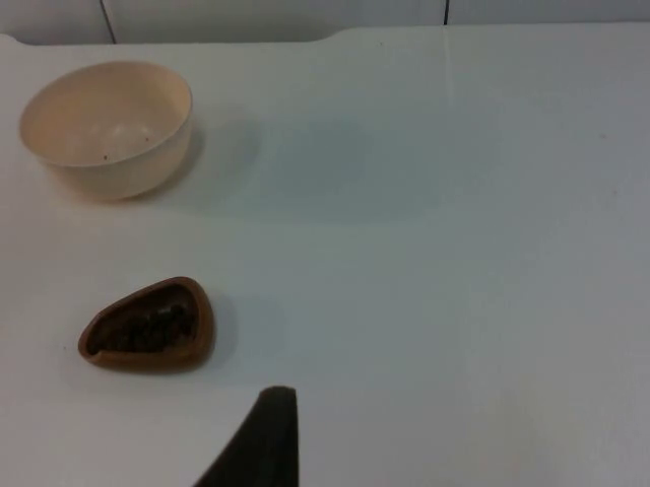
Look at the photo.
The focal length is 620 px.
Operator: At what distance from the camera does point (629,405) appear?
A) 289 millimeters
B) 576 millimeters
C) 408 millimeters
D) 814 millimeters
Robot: C)
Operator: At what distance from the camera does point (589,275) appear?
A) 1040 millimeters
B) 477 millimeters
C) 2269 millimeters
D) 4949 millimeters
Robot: B)
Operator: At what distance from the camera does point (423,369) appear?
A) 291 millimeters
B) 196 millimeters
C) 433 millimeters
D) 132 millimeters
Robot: C)
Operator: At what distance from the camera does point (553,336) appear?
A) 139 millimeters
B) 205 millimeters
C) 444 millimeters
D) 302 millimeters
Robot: C)
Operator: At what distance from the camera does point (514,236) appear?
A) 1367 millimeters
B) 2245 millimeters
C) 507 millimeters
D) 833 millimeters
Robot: C)
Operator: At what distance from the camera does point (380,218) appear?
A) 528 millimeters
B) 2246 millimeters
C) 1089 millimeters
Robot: A)
